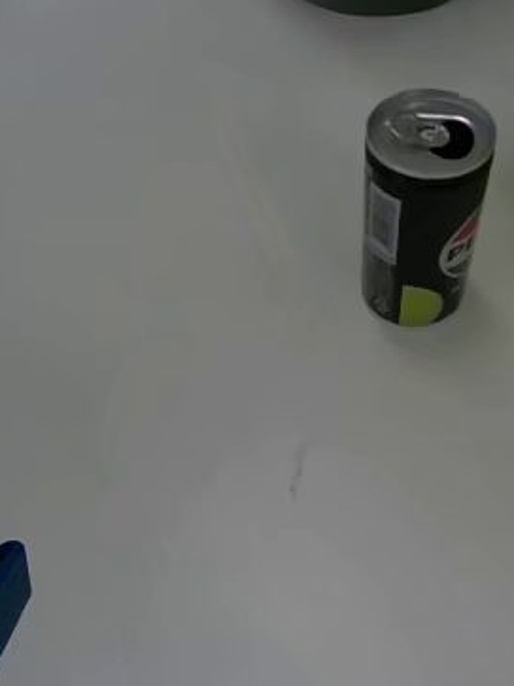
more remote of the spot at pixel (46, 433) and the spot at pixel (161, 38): the spot at pixel (161, 38)
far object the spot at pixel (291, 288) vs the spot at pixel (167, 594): the spot at pixel (291, 288)
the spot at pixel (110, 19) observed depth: 20.6 inches
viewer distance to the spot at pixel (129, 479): 12.7 inches
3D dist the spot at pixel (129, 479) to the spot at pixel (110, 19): 13.9 inches
